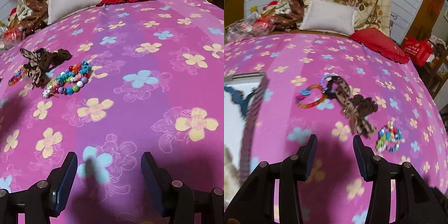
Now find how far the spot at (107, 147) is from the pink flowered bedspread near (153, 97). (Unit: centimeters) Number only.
7.6
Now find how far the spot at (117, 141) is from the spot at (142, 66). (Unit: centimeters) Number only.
11.9
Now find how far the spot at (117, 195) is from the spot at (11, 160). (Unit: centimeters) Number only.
16.1
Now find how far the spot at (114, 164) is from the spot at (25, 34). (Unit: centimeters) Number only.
108.7
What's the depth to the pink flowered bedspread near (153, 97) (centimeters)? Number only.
16.4
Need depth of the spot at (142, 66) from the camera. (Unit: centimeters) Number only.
20.3
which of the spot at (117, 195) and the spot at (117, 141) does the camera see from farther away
spot at (117, 141)
